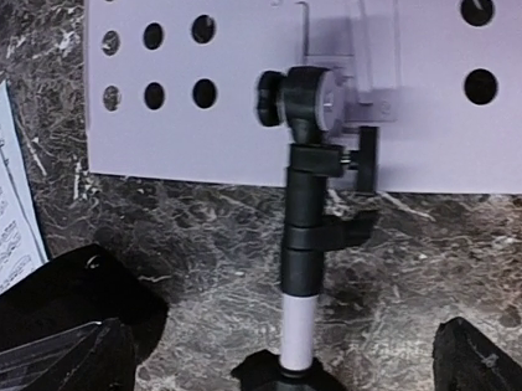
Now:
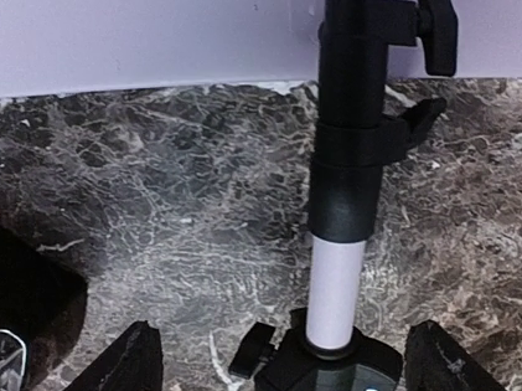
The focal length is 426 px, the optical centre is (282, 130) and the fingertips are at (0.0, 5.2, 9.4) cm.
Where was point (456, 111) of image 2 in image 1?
[442, 215]
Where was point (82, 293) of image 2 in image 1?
[163, 313]
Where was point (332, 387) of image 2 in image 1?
out of view
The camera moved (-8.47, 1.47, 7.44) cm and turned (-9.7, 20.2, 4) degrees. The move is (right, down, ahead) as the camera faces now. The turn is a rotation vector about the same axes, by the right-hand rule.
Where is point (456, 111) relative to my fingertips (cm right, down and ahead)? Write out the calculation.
In image 1: (442, 215)
Lens distortion: large, but it mostly cancels out here
With the camera's turn undone = (442, 215) rotated by (9.7, -20.2, -4) degrees = (286, 133)
Shift in x = 286 - 456 = -170 px
Pixels from centre = 286 - 282 = 4 px
Depth = (focal length * move right - pixels from centre * move ahead) / shift = (426 * (-8.47) - 4 * 7.44) / (-170) = (-3608.22 - 29.76) / (-170) = -3637.98 / (-170) = 21.4 cm
Right of the camera ≈ 9.3 cm
Down from the camera ≈ -1.0 cm
Offset = (right, down, depth) - fingertips = (9.3, -1.0, 21.4) - (0.0, 5.2, 9.4) = (9.3, -6.2, 12.0) cm
Would the fingertips close on that exact spot? no
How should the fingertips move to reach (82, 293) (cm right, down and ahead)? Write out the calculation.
In image 1: (163, 313)
Lens distortion: too large to triangulate
Estimated depth ≈ 23.1 cm
Right of the camera ≈ -12.4 cm
Down from the camera ≈ 10.1 cm
Offset = (right, down, depth) - fingertips = (-12.4, 10.1, 23.1) - (0.0, 5.2, 9.4) = (-12.4, 4.9, 13.7) cm
Would the fingertips close on that exact spot? no
